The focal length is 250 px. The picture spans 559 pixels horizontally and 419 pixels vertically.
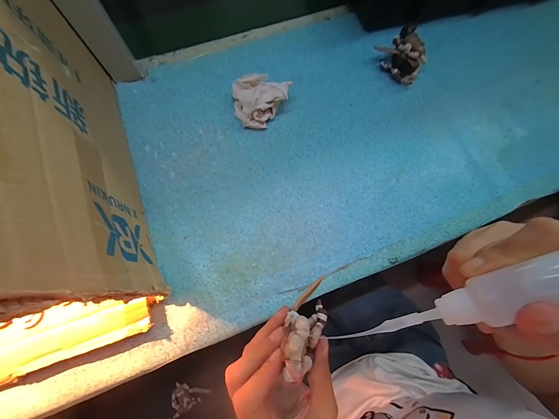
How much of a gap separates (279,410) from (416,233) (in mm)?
256

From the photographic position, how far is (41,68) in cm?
20.4

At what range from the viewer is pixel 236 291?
0.297 meters

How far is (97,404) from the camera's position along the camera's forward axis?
480mm

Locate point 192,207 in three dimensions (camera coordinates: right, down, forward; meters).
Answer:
(-0.116, -0.003, 0.327)

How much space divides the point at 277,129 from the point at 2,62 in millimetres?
272

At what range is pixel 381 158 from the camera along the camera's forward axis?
35.5 cm

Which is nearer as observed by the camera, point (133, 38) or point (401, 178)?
point (401, 178)

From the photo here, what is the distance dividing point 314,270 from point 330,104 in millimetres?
255

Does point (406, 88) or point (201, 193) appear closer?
point (201, 193)

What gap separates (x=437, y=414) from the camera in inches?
9.56

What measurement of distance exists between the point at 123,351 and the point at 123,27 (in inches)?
30.75

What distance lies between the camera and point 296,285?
30.0 cm

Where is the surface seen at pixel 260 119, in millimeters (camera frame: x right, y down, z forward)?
(-28, -131, 354)

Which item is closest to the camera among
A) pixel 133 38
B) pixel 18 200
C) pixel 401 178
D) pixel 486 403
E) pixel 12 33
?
pixel 18 200

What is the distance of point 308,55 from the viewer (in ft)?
1.346

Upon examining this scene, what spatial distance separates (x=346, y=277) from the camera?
1.001ft

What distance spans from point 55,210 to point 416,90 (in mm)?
469

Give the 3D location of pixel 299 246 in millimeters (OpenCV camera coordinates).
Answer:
(26, 47, 316)

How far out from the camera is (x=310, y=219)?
0.327m

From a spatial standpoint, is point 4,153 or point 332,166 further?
point 332,166

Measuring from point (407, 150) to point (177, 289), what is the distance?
364 millimetres

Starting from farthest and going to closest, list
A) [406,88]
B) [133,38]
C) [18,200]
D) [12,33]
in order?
[133,38]
[406,88]
[12,33]
[18,200]
